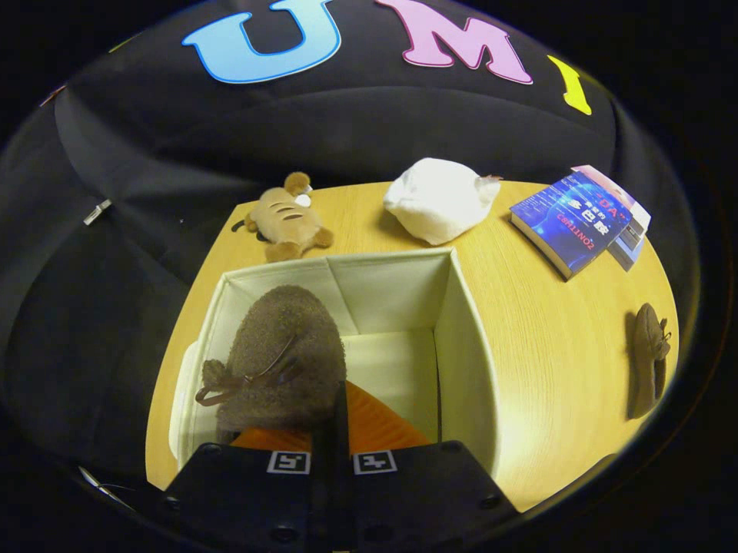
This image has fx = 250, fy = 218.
distant one of the tan striped plush toy located at 287,218, the point at 405,347 ... the tan striped plush toy located at 287,218
true distance the white lumpy pouch located at 439,199 to the point at 424,295 ... 17 cm
camera range to the white lumpy pouch located at 439,199 ... 32 cm
lens-to-point at 487,307 distance ... 32 cm
the point at 424,295 camera depth ... 24 cm
how much farther the point at 367,171 is than the point at 445,201 ... 25 cm
the point at 192,201 camera distance ... 59 cm
